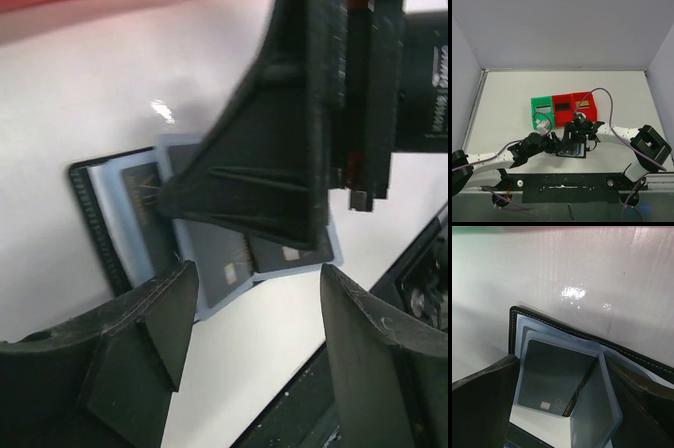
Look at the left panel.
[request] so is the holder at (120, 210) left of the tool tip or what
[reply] Yes.
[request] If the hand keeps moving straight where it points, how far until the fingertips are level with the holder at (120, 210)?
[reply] 3.6 centimeters.
